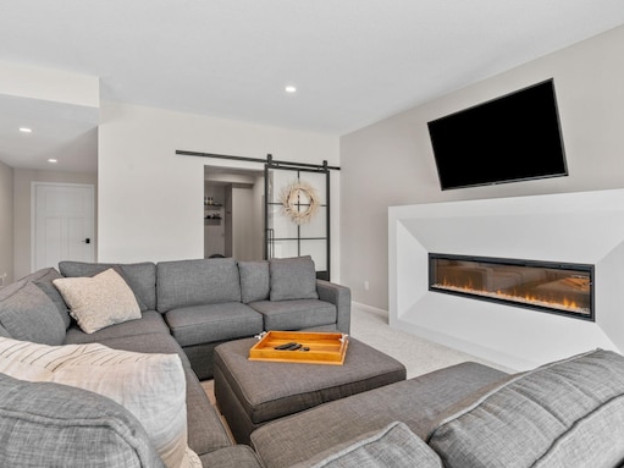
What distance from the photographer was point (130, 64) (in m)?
3.03

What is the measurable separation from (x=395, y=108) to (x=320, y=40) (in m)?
1.73

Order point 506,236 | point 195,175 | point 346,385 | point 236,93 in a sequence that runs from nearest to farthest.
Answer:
point 346,385
point 506,236
point 236,93
point 195,175

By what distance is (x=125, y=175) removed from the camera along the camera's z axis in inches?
158

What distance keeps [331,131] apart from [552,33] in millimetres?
2969

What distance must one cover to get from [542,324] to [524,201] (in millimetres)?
924

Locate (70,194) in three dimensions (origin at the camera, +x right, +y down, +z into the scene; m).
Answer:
(-4.35, -0.72, 6.80)

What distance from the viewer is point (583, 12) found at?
2.20 meters

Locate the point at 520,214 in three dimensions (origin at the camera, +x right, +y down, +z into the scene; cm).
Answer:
(161, -15, 272)

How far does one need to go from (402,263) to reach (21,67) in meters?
3.77

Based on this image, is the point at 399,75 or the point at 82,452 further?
the point at 399,75

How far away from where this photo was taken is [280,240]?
16.4 ft

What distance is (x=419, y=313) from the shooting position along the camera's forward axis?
11.9ft

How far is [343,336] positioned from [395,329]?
184 cm

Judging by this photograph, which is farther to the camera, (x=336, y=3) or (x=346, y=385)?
(x=336, y=3)

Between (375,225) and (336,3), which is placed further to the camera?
(375,225)

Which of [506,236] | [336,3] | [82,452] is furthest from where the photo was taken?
[506,236]

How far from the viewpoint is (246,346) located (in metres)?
2.16

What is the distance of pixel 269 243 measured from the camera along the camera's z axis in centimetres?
491

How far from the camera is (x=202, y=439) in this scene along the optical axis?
1158mm

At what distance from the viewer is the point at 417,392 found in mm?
1370

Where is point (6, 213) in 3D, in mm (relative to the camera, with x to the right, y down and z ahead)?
(-4859, -343, 6071)

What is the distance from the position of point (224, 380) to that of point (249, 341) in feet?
0.98
